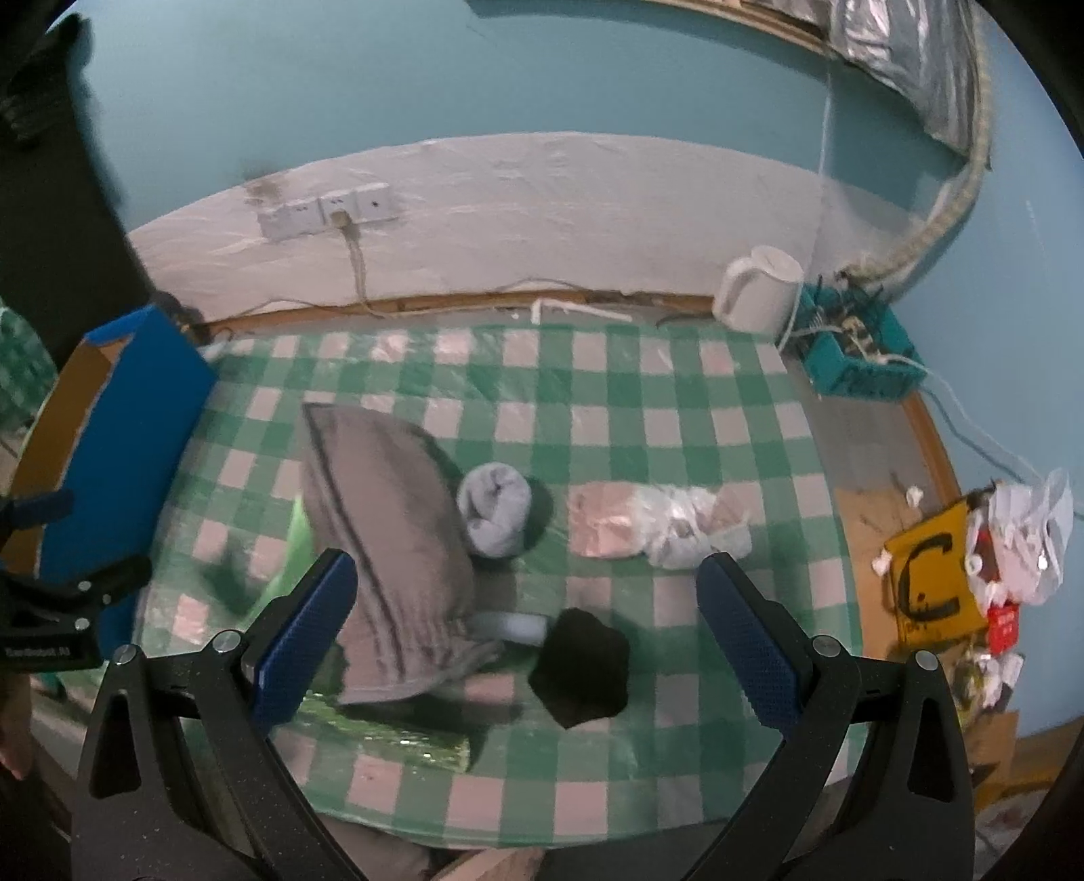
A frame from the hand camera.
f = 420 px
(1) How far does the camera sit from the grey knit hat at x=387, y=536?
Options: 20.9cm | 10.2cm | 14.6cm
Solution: 20.9cm
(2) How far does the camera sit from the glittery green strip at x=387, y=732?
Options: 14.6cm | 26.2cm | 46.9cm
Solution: 14.6cm
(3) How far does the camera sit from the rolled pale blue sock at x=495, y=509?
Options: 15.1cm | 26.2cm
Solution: 26.2cm
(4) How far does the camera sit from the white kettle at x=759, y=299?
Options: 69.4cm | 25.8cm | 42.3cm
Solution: 69.4cm
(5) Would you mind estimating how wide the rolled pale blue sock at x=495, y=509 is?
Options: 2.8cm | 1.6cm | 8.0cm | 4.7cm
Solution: 4.7cm
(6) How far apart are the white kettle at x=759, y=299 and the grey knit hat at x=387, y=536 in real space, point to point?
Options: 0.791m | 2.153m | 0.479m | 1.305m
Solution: 0.791m
